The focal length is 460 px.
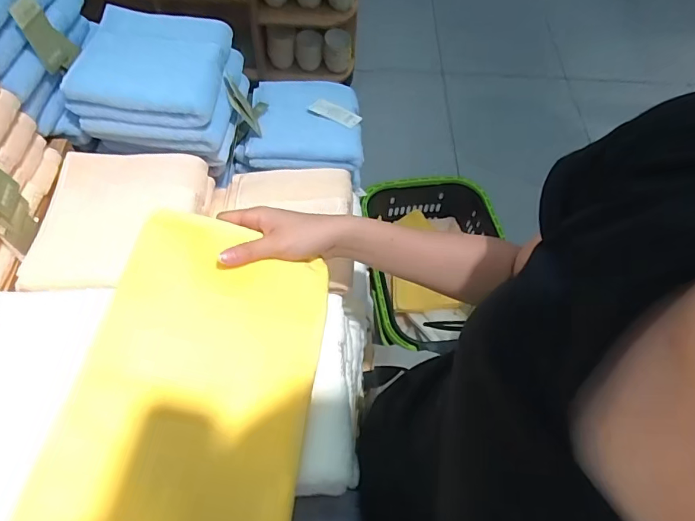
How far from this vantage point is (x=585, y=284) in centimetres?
26.0

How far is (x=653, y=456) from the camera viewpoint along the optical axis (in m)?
0.193

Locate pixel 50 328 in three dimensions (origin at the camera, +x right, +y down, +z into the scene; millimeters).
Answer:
(-270, 60, 423)

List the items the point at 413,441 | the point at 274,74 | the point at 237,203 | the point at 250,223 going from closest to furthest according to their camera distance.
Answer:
the point at 413,441, the point at 250,223, the point at 237,203, the point at 274,74

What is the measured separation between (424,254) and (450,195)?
36.84 inches

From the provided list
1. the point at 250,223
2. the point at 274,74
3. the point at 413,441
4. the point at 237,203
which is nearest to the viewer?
the point at 413,441

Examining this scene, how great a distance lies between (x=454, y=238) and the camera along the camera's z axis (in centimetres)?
47.1

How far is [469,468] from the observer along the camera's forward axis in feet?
0.927

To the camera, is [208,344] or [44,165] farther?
[44,165]

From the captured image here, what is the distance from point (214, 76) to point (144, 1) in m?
1.415

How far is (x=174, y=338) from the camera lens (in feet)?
1.442

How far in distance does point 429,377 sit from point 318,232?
0.171 metres

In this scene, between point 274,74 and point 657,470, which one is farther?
point 274,74

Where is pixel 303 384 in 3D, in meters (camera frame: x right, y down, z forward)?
(-0.040, 0.109, 0.417)

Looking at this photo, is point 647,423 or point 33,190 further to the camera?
point 33,190

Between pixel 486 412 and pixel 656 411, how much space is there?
0.337ft

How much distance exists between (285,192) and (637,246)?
0.435 meters

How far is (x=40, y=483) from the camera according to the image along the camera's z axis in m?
0.318

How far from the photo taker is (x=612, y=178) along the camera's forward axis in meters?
0.260

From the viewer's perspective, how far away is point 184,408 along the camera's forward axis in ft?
1.237

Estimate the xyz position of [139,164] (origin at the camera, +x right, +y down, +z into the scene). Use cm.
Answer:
(-24.5, -11.4, 53.3)

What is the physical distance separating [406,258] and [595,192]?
0.713ft

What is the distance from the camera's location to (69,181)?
51.9 cm
